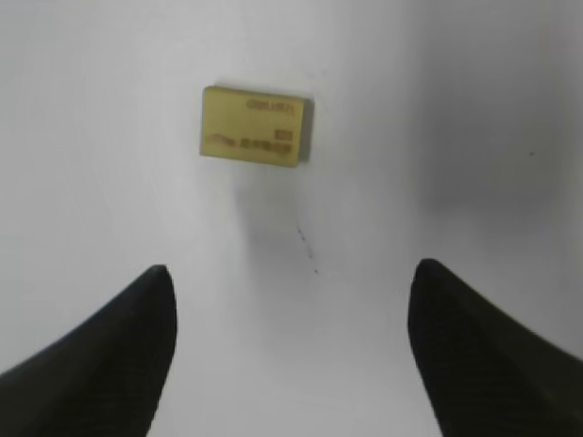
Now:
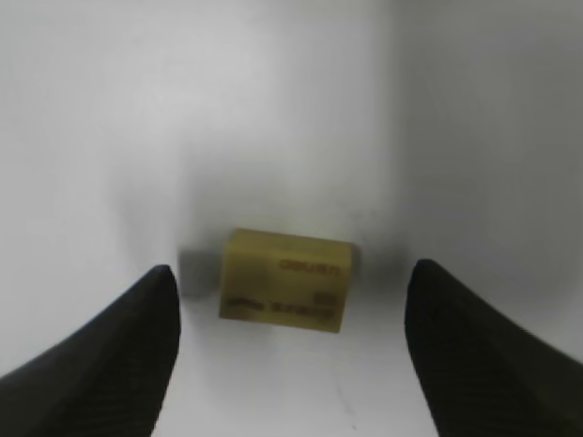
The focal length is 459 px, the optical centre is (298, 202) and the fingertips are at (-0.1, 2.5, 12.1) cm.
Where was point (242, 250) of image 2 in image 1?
[216, 94]
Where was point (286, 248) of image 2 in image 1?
[252, 93]
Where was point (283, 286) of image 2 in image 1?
[250, 122]
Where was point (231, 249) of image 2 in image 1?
[206, 94]
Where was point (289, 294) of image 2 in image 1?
[255, 130]
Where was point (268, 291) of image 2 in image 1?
[237, 127]
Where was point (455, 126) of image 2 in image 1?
out of view
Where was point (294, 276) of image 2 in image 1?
[258, 114]
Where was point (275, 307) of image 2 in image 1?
[244, 143]
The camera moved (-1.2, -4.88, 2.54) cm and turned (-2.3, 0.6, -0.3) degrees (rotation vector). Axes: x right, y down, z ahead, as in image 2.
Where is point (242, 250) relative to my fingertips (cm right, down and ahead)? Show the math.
Match in image 1: (216, 94)
Lens distortion: small
Corrected for the turn = (216, 94) rotated by (2.3, -0.6, 0.3) degrees = (211, 74)
Shift in y = 74 - 250 = -176 px
Pixels from centre = 74 - 202 = -128 px
Depth = (focal length · move down - pixels from centre · move ahead) / shift = (459 · (-4.88) - (-128) · 2.54) / (-176) = (-2239.92 - (-325.12)) / (-176) = -1914.8 / (-176) = 10.9 cm
Right of the camera = (x - centre x) · depth / focal length = (242 - 298) · 10.9 / 459 = -1.3 cm
Down from the camera = (y - centre y) · depth / focal length = (250 - 202) · 10.9 / 459 = 1.1 cm
Offset = (right, down, depth) - fingertips = (-1.3, 1.1, 10.9) - (-0.1, 2.5, 12.1) = (-1.2, -1.4, -1.2) cm
Between the fingers? maybe
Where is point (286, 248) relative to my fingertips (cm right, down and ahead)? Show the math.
Match in image 1: (252, 93)
Lens distortion: small
Corrected for the turn = (252, 93) rotated by (2.3, -0.6, 0.3) degrees = (247, 73)
Shift in y = 73 - 248 = -175 px
Pixels from centre = 73 - 202 = -129 px
Depth = (focal length · move down - pixels from centre · move ahead) / shift = (459 · (-4.88) - (-129) · 2.54) / (-175) = (-2239.92 - (-327.66)) / (-175) = -1912.26 / (-175) = 10.9 cm
Right of the camera = (x - centre x) · depth / focal length = (286 - 298) · 10.9 / 459 = -0.3 cm
Down from the camera = (y - centre y) · depth / focal length = (248 - 202) · 10.9 / 459 = 1.1 cm
Offset = (right, down, depth) - fingertips = (-0.3, 1.1, 10.9) - (-0.1, 2.5, 12.1) = (-0.2, -1.4, -1.2) cm
Between the fingers? no
